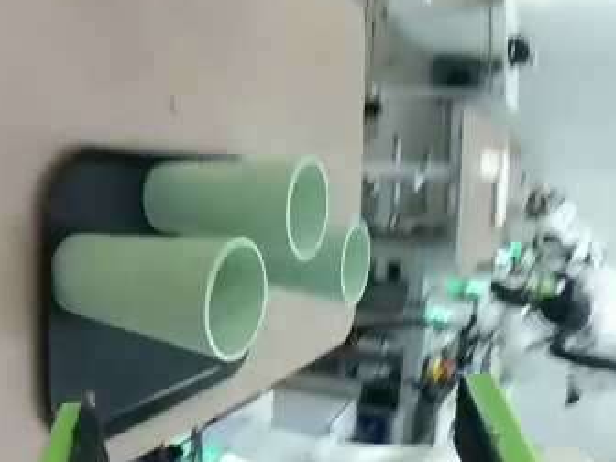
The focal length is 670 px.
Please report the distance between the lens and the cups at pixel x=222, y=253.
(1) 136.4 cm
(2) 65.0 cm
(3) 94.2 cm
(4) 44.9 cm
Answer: 4
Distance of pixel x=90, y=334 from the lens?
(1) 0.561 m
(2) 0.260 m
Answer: 1
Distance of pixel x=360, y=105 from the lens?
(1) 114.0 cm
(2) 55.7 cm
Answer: 1
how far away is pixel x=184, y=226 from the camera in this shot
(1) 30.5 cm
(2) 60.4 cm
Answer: 2
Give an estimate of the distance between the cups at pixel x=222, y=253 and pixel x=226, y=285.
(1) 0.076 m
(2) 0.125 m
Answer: 1
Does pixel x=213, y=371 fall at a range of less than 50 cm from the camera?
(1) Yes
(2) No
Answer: 2
